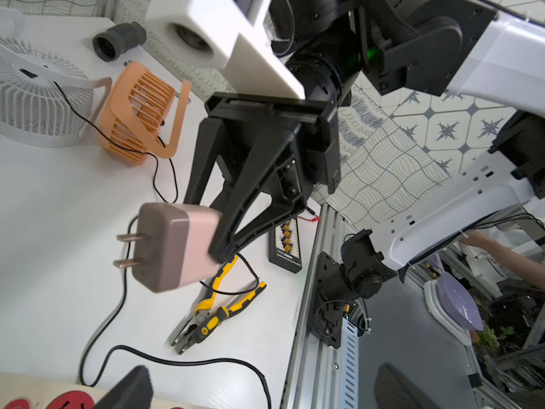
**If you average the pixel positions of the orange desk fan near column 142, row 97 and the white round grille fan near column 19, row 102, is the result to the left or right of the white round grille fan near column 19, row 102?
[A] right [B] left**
A

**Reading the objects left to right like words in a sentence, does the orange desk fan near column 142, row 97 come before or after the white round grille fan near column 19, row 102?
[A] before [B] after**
B

